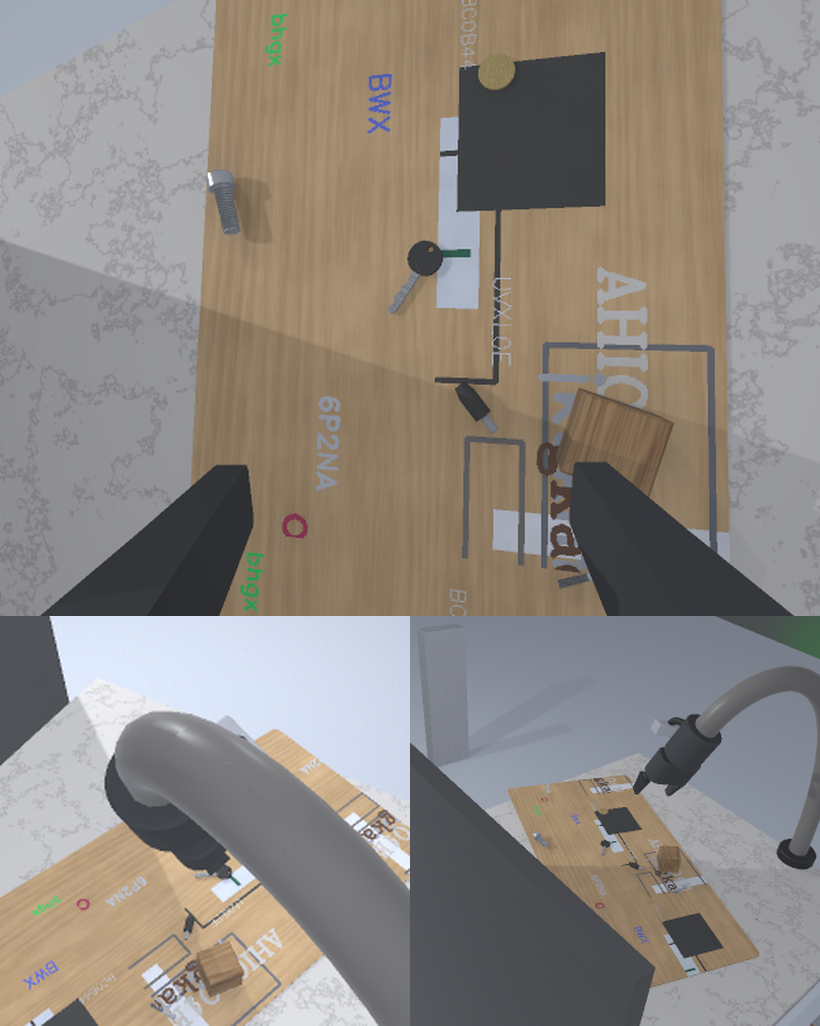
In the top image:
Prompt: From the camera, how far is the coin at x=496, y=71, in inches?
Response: The camera is 12.6 in from the coin at x=496, y=71.

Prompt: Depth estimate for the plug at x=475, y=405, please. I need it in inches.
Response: Roughly 11.6 in from the viewpoint.

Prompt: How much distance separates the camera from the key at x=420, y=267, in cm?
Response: About 31.8 cm from the camera.

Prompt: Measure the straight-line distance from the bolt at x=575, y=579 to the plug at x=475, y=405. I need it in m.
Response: That's roughly 0.111 m.

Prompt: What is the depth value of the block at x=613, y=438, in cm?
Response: Depth: 24.8 cm.

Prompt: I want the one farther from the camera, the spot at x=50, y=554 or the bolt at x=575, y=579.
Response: The spot at x=50, y=554 is the farther one.

